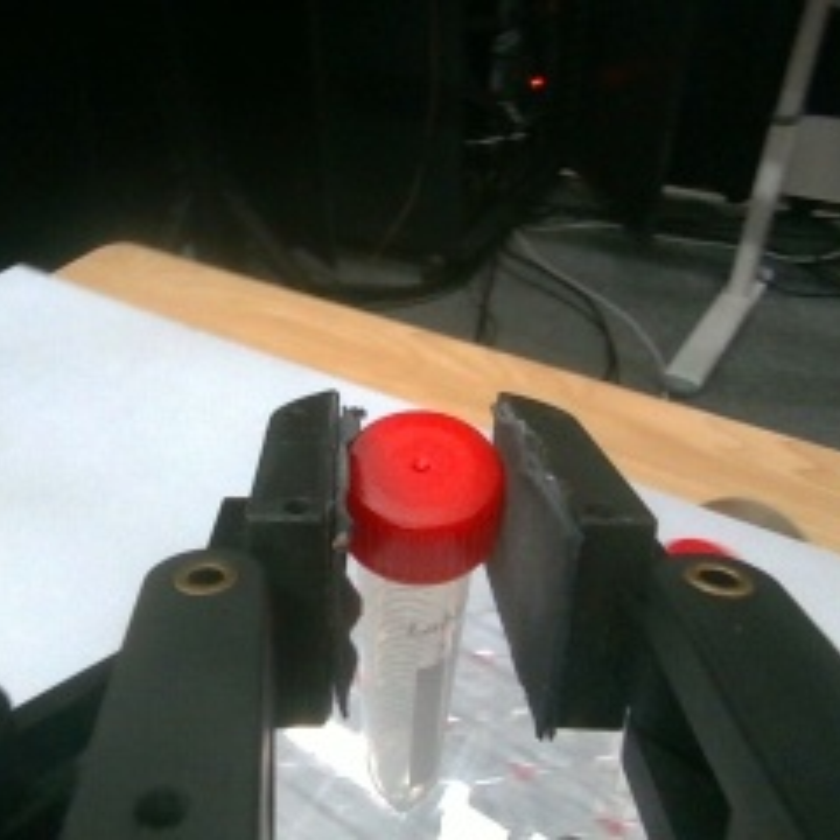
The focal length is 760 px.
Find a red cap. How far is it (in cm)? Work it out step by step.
Location: (421, 460)
Edge pixels: (425, 414), (425, 582)
Size in pixels = 582 - 414 = 168 px
Actual size: about 1.8 cm
Distance = focal length * actual size / size in pixels = 760 * 1.8 / 168 = 8.1 cm
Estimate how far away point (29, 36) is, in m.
1.284
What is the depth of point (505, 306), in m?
1.698
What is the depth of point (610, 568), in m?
0.068
